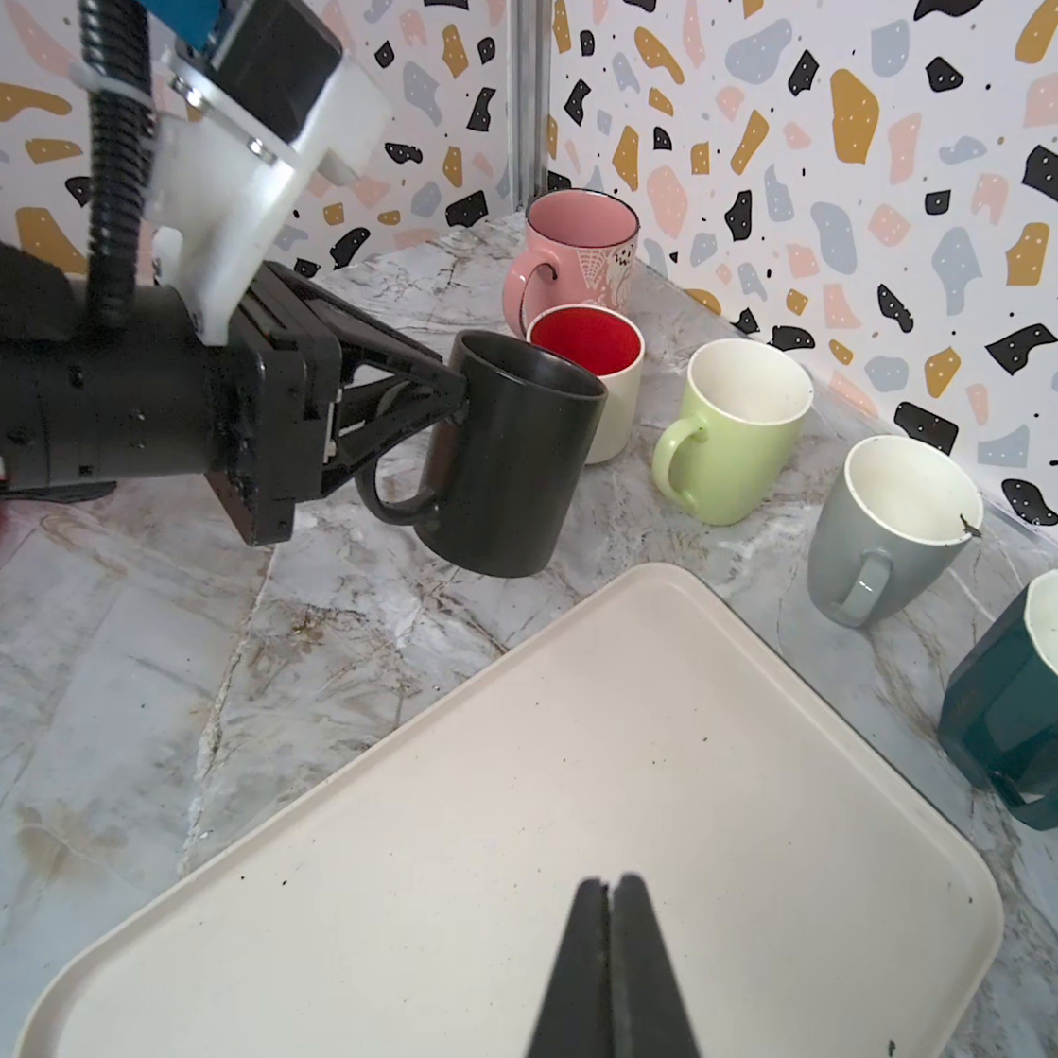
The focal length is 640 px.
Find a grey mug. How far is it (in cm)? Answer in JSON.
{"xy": [937, 515], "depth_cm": 38.6}
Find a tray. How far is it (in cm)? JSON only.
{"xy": [332, 980], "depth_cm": 28.1}
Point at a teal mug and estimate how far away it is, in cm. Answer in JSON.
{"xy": [1044, 665], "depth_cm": 29.3}
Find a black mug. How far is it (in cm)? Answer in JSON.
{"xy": [508, 456], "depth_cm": 29.8}
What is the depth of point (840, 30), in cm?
47.5
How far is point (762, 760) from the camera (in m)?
0.36
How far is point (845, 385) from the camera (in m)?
0.60
